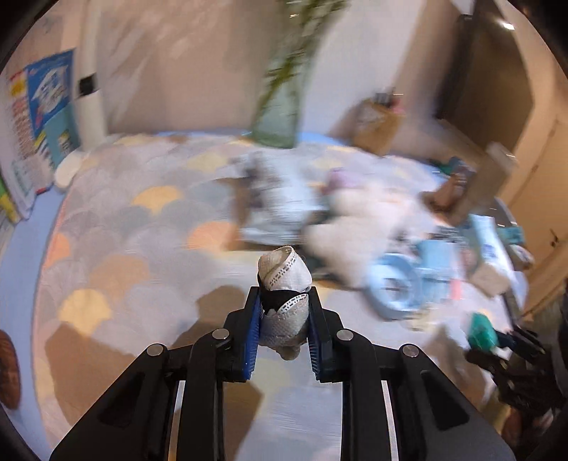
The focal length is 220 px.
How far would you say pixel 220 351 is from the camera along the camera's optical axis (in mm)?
69

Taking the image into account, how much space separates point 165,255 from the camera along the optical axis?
175 mm

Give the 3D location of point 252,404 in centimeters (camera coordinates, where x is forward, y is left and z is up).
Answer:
(11.6, 2.0, -11.5)

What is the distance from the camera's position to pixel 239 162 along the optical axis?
290 millimetres

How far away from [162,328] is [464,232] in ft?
1.533

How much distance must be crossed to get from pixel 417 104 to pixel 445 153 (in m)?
0.330

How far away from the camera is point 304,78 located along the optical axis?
29.5 cm

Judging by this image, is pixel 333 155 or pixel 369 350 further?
pixel 333 155

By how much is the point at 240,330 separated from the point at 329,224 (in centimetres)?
12.1

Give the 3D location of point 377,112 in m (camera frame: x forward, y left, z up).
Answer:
(0.373, -0.203, 0.260)

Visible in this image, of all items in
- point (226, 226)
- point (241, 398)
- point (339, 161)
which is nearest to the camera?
point (241, 398)

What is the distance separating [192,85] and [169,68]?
0.191 ft

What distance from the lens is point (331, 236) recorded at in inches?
6.73

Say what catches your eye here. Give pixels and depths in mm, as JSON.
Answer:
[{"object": "rolled white mask", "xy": [284, 284], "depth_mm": 105}]

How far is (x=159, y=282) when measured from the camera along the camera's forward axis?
6.17 inches

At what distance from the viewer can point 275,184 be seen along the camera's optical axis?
19.7cm

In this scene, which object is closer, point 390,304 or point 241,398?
point 241,398

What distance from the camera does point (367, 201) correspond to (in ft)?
0.568
